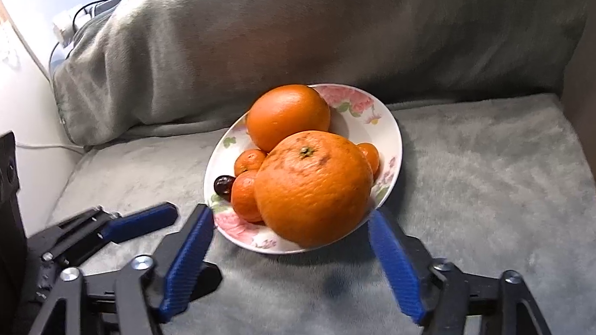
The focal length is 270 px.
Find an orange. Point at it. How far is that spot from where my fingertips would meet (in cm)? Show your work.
Where the fingertips would meet: at (292, 215), depth ≈ 12.9 cm
Orange: at (312, 185), depth ≈ 14.1 cm
Ahead = object depth − fingertip depth = 14.1 − 12.9 = 1.2 cm
Right of the fingertips ≈ 1.1 cm
Down from the fingertips ≈ -1.3 cm
Distance = √(ahead² + right² + down²) = √(1.2² + 1.1² + (-1.3)²) = 2.1 cm
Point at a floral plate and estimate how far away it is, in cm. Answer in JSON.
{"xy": [361, 118], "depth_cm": 24.2}
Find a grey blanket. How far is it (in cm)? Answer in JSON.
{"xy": [411, 1], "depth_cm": 18.1}
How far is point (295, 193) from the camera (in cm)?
14.4
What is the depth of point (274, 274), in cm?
19.0
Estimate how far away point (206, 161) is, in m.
0.312
